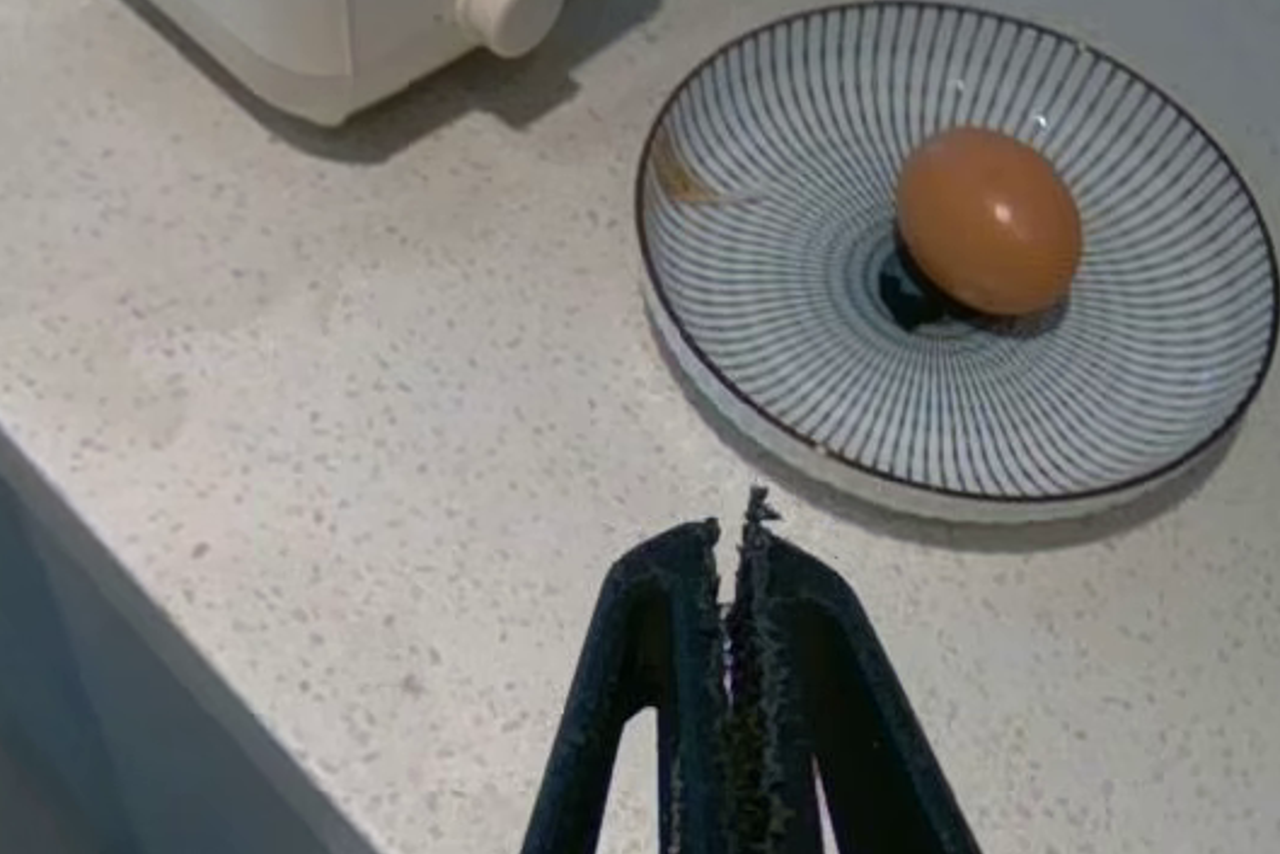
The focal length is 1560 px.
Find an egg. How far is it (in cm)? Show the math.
Location: (988, 216)
Opposite edges: (898, 176), (1078, 266)
Size in pixels = sqrt((1078 - 898)**2 + (266 - 176)**2) = 201 px
Physical size ~ 5.4 cm
Distance = focal length * physical size / size in pixels = 1560 * 5.4 / 201 = 41.9 cm
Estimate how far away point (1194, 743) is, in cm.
39.1
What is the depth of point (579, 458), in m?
0.41
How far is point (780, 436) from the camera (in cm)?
39.8
